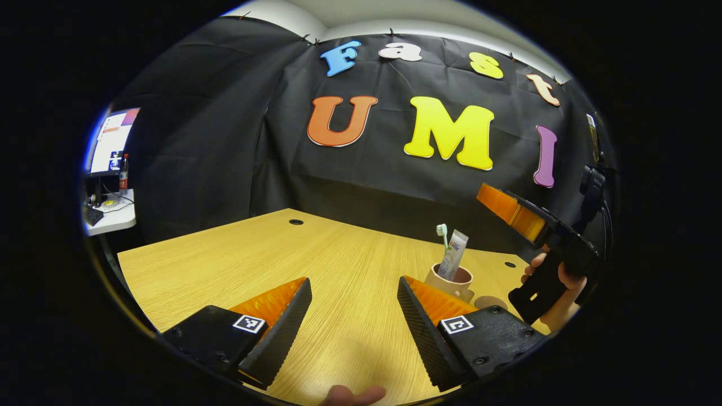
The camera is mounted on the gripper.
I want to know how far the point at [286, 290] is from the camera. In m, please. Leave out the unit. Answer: 0.111
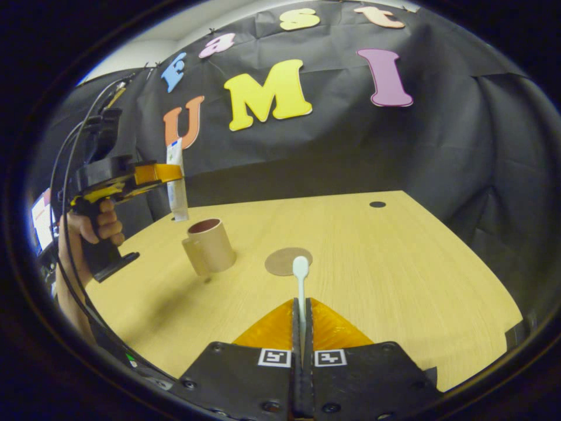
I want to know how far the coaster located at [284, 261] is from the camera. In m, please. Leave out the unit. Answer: 0.357
